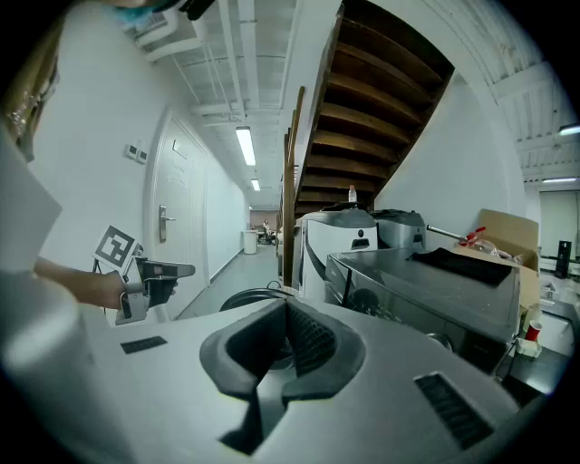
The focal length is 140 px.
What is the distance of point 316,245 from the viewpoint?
3.063ft

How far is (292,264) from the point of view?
1.916 m

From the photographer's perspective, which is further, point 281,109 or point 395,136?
point 281,109

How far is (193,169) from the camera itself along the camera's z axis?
5.010 ft

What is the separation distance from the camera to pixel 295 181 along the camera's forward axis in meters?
1.789

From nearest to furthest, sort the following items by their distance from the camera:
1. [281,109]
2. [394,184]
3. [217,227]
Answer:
1. [281,109]
2. [394,184]
3. [217,227]

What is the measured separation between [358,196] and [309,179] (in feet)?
3.116

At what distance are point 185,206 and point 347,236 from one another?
5.783 ft

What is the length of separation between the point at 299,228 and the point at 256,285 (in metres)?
1.419

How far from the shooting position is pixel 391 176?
1.511 meters

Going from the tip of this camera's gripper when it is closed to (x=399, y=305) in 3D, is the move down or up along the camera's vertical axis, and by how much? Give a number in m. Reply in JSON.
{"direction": "down", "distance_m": 0.092}

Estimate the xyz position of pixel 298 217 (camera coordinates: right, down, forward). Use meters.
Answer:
(0.188, -0.187, 2.164)

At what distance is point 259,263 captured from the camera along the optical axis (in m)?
3.325

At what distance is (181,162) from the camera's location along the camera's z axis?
49.59 inches

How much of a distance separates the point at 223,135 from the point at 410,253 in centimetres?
292.5

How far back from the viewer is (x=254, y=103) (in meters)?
1.210

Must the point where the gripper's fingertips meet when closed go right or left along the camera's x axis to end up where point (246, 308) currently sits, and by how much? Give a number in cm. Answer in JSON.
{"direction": "left", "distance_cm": 2.0}

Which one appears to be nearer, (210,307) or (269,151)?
(210,307)

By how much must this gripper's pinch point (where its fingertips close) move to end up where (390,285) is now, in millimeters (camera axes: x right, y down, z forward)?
(229, 68, 135)

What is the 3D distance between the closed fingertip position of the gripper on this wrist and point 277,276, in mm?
2525

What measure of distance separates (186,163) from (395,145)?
253.0 centimetres

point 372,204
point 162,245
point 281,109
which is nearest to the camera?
point 162,245

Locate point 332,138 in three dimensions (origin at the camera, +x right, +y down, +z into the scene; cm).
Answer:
(45.4, -91.5, 118.5)

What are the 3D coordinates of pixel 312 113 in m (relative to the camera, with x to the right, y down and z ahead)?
(0.226, -1.029, 0.992)

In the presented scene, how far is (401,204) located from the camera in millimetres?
1445

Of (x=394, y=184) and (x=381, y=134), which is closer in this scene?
(x=381, y=134)

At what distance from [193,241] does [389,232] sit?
2271 millimetres
